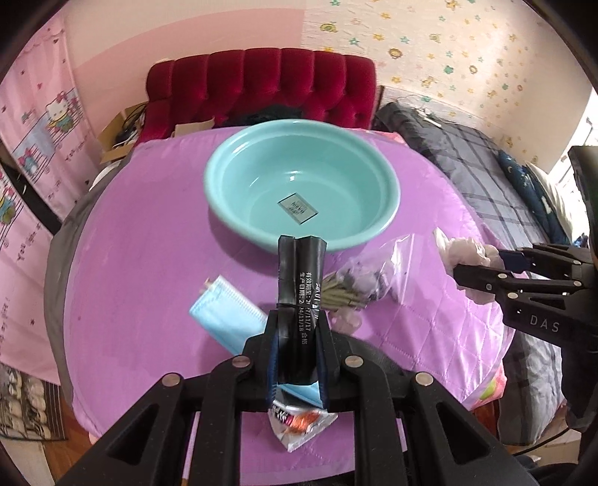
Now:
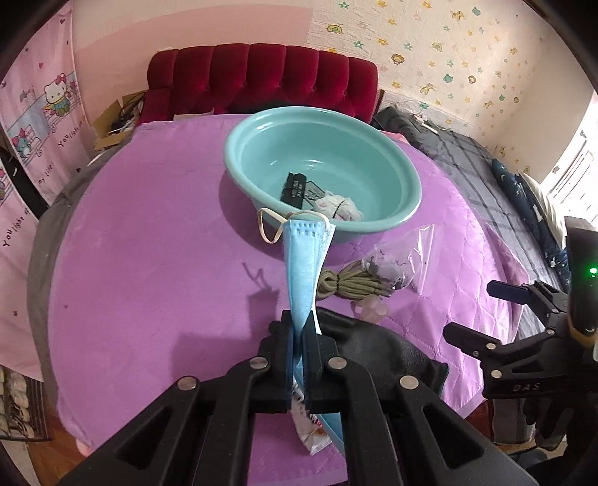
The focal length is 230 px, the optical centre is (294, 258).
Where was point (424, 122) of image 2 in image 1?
[427, 116]
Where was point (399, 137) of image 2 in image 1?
[394, 136]
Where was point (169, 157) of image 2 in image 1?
[164, 177]
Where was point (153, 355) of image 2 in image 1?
[152, 360]
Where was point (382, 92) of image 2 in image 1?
[382, 88]
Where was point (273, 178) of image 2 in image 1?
[256, 195]
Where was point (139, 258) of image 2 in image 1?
[140, 275]
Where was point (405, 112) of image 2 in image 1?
[407, 107]
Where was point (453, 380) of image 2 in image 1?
hidden
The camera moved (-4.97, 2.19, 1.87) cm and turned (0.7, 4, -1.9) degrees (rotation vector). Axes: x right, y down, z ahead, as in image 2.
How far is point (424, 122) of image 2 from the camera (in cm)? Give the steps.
Same point in image 1: (427, 116)
Lens distortion: too large to triangulate
Depth ~ 116.9 cm
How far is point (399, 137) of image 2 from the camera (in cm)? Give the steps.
Same point in image 1: (394, 136)
Lens distortion: too large to triangulate
Depth ~ 59.3 cm
